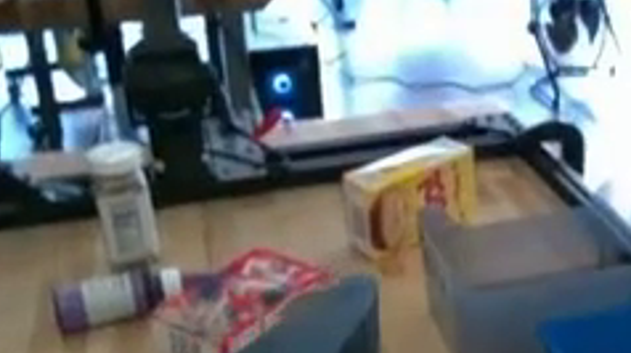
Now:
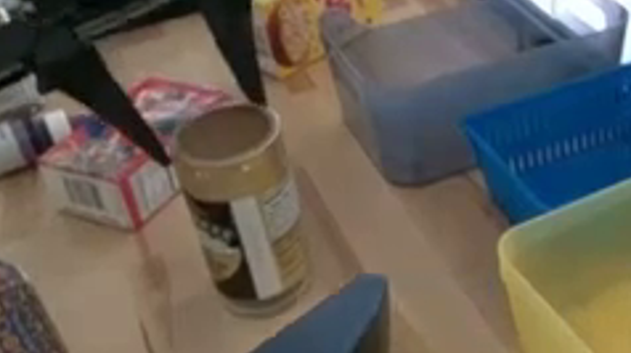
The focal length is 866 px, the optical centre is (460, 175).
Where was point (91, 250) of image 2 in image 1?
out of view
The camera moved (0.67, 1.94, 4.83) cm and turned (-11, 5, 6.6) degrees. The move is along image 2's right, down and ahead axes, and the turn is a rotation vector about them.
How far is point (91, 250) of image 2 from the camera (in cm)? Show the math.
In image 1: out of view, so can't triangulate
Depth by eye ≈ 55.3 cm
